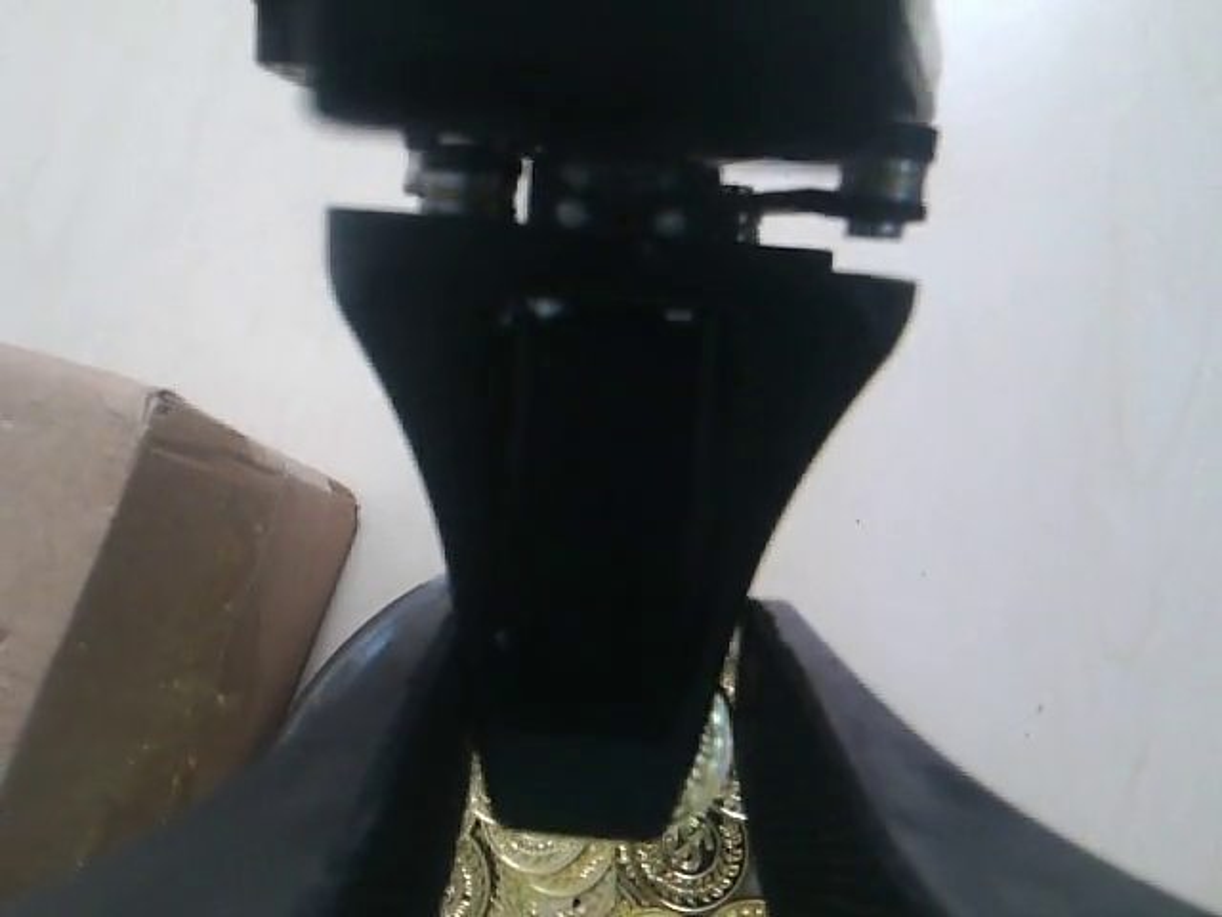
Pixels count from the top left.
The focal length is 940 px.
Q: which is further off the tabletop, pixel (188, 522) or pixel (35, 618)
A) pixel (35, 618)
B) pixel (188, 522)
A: A
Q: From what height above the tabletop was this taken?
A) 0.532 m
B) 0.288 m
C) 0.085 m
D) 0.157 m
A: B
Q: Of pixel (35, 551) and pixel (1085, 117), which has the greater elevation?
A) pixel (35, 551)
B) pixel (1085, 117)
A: A
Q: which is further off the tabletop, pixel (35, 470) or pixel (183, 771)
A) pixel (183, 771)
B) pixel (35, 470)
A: B
